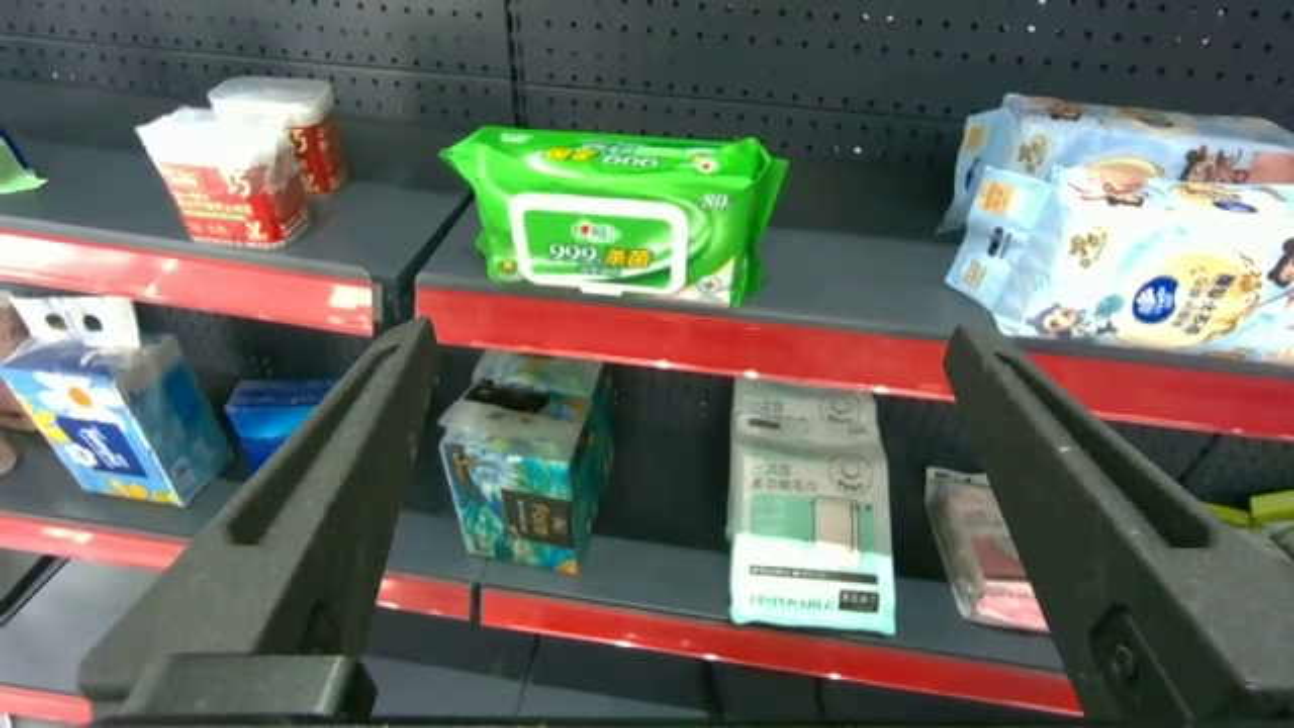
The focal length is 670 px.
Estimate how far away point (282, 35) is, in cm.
65.7
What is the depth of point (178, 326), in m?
0.88
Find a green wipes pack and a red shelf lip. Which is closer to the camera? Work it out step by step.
Green wipes pack: at (617, 213), depth ≈ 41.2 cm
Red shelf lip: at (187, 282), depth ≈ 48.3 cm
Compare the depths: 41.2 < 48.3
Closer to the camera: green wipes pack
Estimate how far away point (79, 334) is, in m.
0.68
